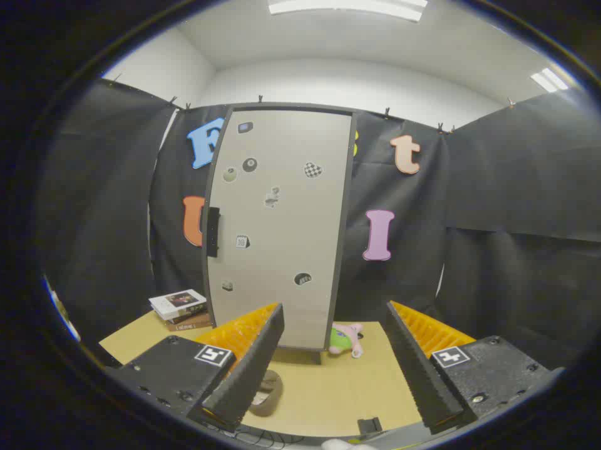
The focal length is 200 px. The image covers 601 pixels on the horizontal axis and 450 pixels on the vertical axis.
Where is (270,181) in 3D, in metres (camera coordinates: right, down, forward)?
(-0.081, -0.131, 0.530)

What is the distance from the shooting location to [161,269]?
1061 mm

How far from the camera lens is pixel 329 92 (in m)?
1.098

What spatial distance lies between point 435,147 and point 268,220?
118.0 centimetres

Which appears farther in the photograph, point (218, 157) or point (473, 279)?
point (473, 279)

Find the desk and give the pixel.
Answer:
(332, 387)

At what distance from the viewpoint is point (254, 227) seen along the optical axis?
1.763 feet

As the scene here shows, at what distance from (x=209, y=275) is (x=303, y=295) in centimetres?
28.9

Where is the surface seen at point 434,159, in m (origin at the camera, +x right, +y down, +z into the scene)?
(0.812, -0.490, 1.016)

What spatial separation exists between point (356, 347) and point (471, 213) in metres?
0.940

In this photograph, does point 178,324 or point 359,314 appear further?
point 359,314

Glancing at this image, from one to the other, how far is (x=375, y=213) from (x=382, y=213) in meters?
0.043

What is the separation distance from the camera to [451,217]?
969 millimetres

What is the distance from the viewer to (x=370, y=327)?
2.777 feet

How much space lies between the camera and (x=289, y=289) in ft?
1.763

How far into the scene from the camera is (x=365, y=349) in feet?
2.128

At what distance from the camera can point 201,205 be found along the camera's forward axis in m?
1.067
